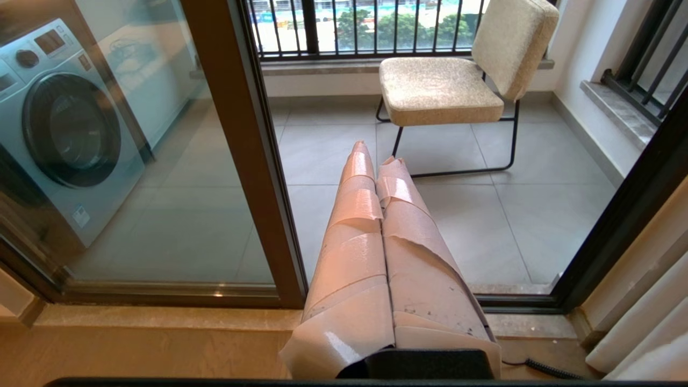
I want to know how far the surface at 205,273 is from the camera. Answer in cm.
121.2 cm
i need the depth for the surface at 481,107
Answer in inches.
62.0 in
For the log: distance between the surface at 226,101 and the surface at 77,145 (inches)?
16.6 in
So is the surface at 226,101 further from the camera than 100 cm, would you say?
No
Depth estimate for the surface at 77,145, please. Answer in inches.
32.9 in
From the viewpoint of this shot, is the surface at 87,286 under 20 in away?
No
